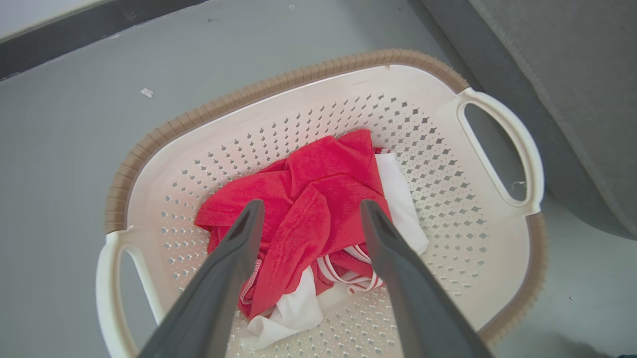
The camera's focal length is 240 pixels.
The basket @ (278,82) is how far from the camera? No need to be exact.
Around 178 mm.
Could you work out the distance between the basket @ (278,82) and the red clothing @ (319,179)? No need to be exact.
Around 111 mm.
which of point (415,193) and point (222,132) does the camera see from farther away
Point (415,193).
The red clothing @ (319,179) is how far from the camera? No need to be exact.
Around 256 mm.
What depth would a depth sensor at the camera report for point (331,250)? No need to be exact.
Around 236 mm.
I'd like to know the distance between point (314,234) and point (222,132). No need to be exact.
Around 121 mm.
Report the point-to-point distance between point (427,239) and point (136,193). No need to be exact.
Around 273 mm.
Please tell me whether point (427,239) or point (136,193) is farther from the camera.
Point (427,239).
